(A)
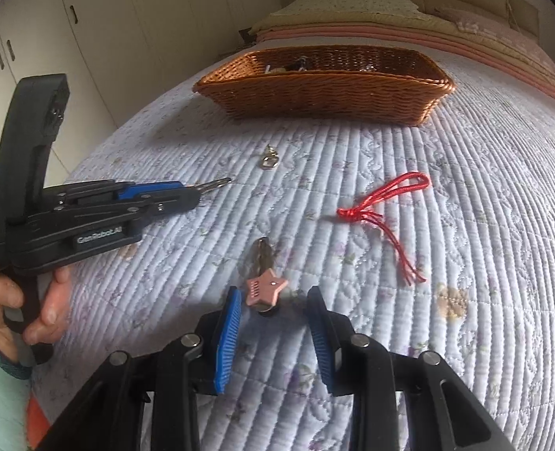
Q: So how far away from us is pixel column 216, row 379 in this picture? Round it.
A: 6cm
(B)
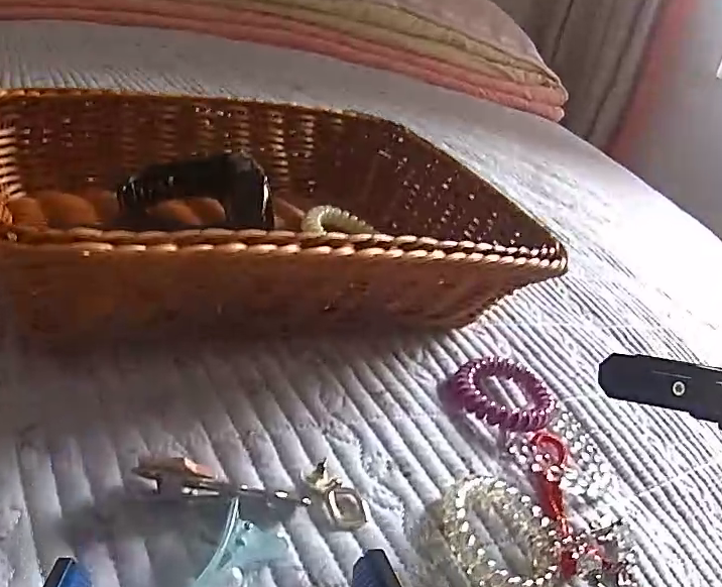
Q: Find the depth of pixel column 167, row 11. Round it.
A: 102cm
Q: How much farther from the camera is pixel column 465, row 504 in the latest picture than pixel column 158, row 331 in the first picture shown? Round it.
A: 10cm
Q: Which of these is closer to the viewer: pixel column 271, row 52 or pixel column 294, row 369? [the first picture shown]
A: pixel column 294, row 369
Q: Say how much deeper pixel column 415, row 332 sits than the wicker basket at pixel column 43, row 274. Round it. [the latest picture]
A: 15cm
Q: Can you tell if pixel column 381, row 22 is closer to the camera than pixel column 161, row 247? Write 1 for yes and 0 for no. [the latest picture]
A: 0
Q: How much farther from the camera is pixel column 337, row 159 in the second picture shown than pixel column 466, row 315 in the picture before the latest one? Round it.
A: 31cm
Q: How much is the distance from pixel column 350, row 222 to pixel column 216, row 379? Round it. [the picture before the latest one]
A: 12cm
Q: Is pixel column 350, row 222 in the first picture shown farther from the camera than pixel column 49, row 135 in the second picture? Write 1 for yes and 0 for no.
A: 0
